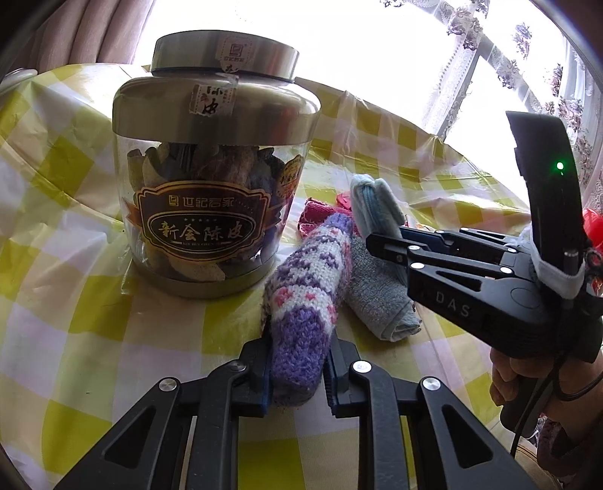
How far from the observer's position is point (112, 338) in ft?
0.37

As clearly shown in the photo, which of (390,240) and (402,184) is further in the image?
(402,184)

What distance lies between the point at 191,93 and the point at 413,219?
409mm

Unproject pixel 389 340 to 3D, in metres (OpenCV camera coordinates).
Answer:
(0.072, 0.063, 0.163)

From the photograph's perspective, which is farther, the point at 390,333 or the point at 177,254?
the point at 390,333

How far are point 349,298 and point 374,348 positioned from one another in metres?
0.05

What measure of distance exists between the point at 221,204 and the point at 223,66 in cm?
7.1

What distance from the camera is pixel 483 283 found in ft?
0.25

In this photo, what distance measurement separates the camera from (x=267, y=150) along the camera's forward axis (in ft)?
0.34

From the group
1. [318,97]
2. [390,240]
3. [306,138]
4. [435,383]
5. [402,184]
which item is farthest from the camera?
[402,184]

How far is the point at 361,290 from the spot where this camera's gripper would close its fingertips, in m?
0.07

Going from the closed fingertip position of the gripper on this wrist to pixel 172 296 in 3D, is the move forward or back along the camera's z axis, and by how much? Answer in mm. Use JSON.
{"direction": "forward", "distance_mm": 22}

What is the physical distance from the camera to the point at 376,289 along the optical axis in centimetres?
16.9

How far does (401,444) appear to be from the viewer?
0.135 feet

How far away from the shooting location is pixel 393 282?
0.17 meters

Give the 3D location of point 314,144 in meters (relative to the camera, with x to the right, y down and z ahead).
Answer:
(0.032, -0.215, 0.392)

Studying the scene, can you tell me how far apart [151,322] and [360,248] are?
0.539ft

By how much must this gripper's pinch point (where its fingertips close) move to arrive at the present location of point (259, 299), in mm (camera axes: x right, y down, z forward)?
(-28, -5, 44)

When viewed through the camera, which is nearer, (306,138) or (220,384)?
(220,384)

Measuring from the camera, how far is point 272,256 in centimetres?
18.3

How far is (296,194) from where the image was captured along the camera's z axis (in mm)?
315

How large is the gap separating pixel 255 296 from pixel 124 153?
135 millimetres

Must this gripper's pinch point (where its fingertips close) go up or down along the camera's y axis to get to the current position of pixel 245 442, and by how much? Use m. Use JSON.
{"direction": "down", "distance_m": 0.068}

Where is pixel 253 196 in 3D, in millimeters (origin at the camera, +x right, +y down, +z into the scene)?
(-23, -33, 116)

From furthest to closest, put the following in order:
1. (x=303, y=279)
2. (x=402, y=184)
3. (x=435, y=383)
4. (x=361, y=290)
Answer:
(x=402, y=184), (x=361, y=290), (x=303, y=279), (x=435, y=383)

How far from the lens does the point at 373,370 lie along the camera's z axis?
74 millimetres

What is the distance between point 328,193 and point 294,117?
253mm
